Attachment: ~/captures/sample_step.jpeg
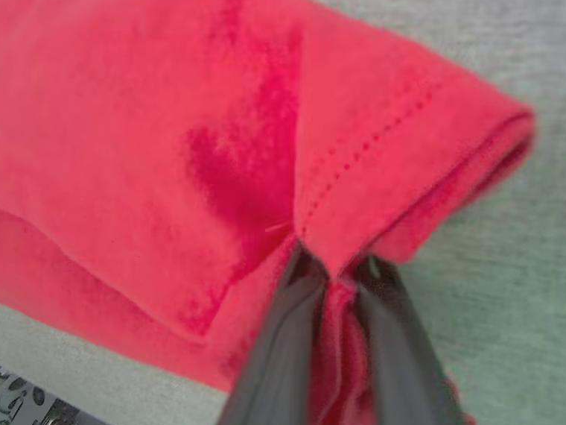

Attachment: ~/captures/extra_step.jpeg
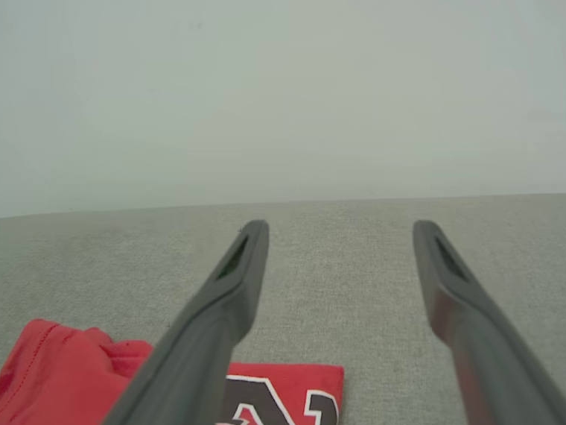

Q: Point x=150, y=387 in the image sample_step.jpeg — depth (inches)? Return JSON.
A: {"estimate_in": 6.0}
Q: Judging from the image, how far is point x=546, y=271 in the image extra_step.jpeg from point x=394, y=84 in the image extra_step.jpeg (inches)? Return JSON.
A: {"estimate_in": 14.7}
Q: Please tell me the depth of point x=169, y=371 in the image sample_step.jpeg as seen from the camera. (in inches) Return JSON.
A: {"estimate_in": 5.6}
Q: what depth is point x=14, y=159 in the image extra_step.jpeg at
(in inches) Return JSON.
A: {"estimate_in": 33.6}
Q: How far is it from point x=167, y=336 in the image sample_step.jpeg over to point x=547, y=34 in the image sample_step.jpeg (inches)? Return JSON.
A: {"estimate_in": 5.9}
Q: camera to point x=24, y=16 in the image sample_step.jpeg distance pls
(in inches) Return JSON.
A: {"estimate_in": 6.3}
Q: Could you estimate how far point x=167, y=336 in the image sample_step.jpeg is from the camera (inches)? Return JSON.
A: {"estimate_in": 5.5}
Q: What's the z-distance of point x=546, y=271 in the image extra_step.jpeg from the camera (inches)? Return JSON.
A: {"estimate_in": 12.0}
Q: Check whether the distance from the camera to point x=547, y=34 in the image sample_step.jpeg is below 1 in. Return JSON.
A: {"estimate": false}
